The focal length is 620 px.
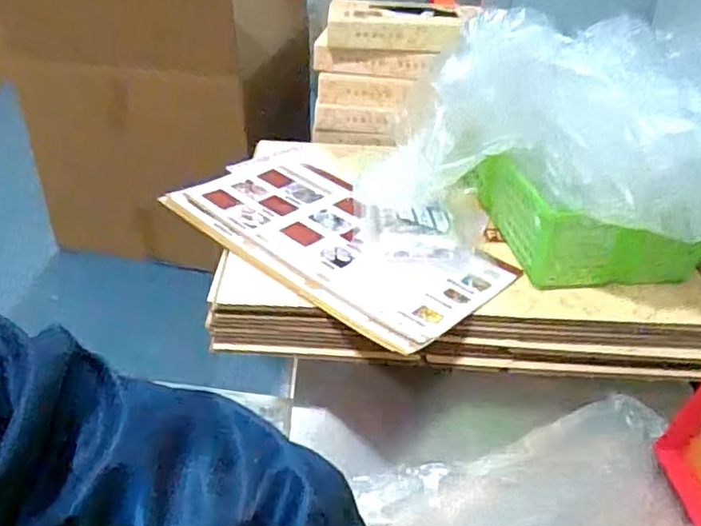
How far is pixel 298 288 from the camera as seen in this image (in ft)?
2.196

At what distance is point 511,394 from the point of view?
2.269ft

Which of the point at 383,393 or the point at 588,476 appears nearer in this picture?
the point at 588,476

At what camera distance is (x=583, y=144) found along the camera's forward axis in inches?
23.47

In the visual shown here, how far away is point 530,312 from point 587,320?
0.197 feet

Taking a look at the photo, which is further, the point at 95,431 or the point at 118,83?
the point at 118,83

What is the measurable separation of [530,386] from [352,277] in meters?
0.226

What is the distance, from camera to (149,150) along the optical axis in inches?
51.74

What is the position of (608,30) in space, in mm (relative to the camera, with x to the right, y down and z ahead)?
(245, -221, 590)

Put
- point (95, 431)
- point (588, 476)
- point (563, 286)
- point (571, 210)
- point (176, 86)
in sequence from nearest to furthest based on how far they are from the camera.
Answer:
1. point (95, 431)
2. point (588, 476)
3. point (571, 210)
4. point (563, 286)
5. point (176, 86)

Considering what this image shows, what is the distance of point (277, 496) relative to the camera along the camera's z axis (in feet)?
1.089

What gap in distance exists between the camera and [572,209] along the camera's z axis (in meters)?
0.615

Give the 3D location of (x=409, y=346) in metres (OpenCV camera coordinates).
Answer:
(0.055, 0.077, 0.586)

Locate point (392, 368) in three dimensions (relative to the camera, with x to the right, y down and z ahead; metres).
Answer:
(0.045, 0.113, 0.680)

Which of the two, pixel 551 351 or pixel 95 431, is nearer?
pixel 95 431

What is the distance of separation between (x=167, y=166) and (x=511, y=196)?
0.849m

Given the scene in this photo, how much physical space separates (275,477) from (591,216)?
16.61 inches

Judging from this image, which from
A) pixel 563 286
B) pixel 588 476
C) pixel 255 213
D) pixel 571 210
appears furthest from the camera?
pixel 255 213

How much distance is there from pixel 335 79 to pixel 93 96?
693 mm

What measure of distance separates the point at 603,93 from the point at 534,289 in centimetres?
21.9

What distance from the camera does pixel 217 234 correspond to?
0.714m

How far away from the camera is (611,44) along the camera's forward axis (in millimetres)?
583

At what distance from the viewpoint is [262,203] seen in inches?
31.03
